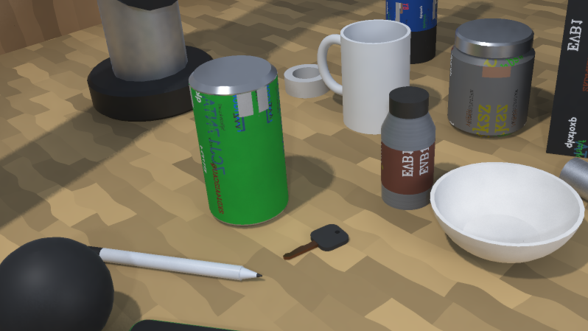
pixel (149,37) camera depth - 68.0 centimeters
further back: the mug at (368,70) or pixel (217,231) - the mug at (368,70)
depth at the key at (322,240) - 49.7 centimeters
pixel (21,169)/pixel (255,119) closer to camera - pixel (255,119)
larger camera distance the bowl at (506,211) or pixel (18,134) - pixel (18,134)
range to pixel (550,165) - 57.1 centimeters
